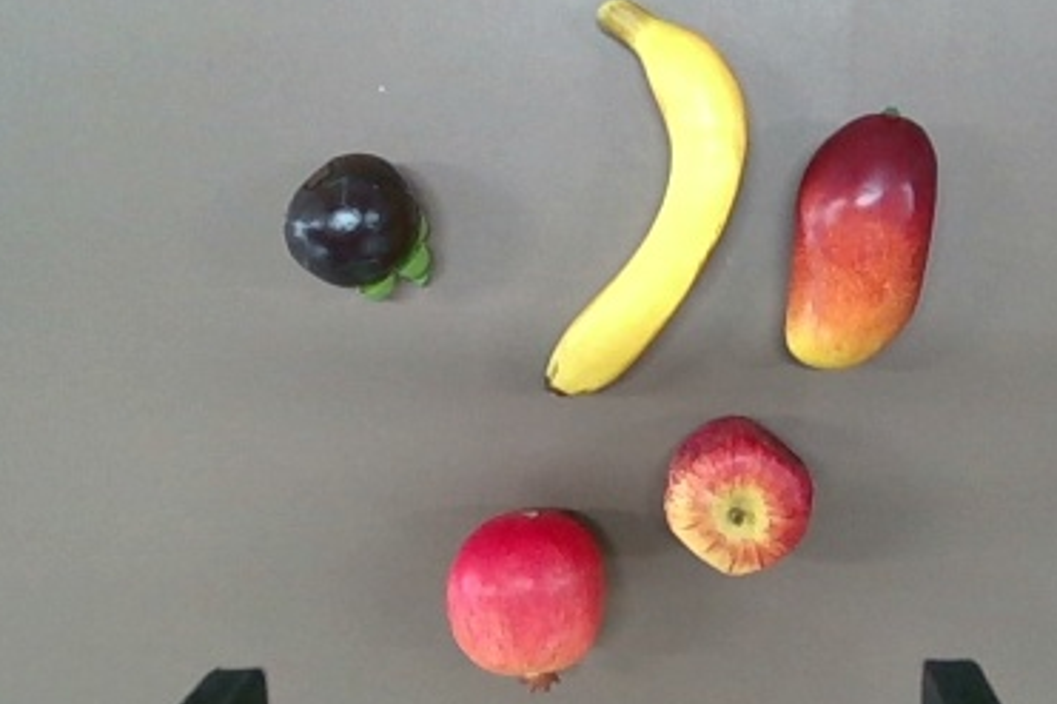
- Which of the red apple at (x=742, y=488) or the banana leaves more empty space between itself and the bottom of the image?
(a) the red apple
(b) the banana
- (b)
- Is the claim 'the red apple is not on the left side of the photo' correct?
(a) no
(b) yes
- (b)
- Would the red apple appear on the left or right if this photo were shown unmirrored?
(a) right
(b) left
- (a)
